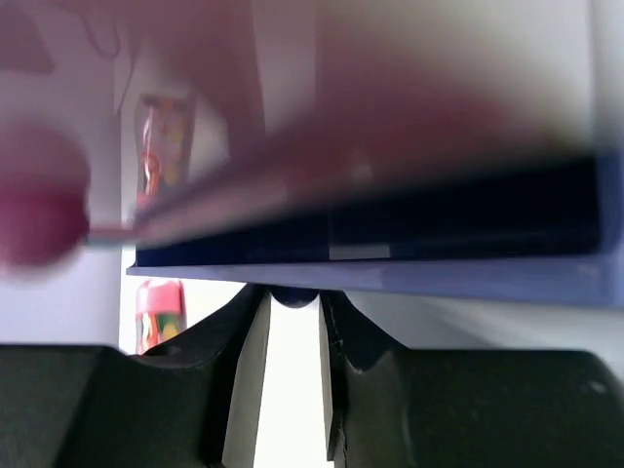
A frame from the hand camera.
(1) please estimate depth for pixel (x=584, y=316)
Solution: Approximately 9.5 cm
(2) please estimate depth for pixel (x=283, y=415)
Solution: Approximately 22.0 cm
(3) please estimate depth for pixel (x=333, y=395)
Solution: Approximately 8.5 cm
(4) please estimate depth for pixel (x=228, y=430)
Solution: Approximately 7.5 cm
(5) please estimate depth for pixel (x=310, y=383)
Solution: Approximately 19.9 cm
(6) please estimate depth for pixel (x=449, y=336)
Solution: Approximately 12.8 cm
